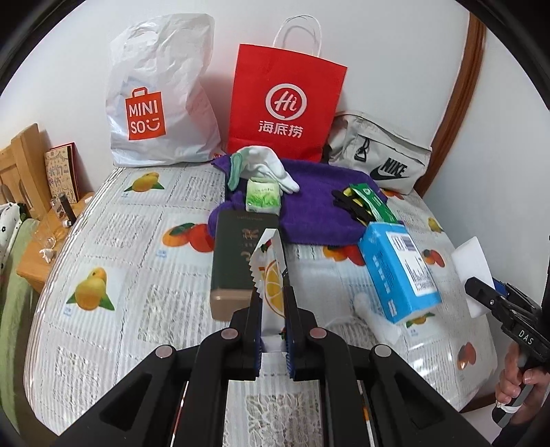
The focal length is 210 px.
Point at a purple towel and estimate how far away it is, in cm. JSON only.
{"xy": [318, 210], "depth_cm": 38.9}
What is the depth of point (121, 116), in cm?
28.4
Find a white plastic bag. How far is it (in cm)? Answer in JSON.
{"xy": [161, 117], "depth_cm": 29.5}
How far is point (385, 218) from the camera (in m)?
0.351
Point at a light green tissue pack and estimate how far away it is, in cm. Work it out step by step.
Location: (262, 191)
Endpoints: (246, 193), (280, 197)
Span in the image = √((280 − 246)² + (197 − 193)²) = 34 px
True span ≈ 5.6 cm
Depth = focal length × true span / span in the image = 210 × 5.6 / 34 = 34.6 cm
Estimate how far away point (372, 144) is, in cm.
45.1
